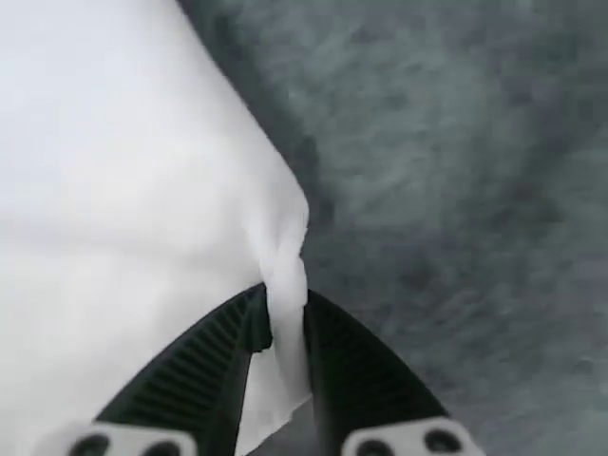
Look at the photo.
The camera sees the surface at 296,80 at a depth of 12 cm.
Going straight from the surface at 500,103 to the surface at 356,105 covers 5 cm.
The depth at the surface at 412,320 is 16 cm.
The 3D distance between the surface at 186,210 and the surface at 255,307 comes to 4 cm.
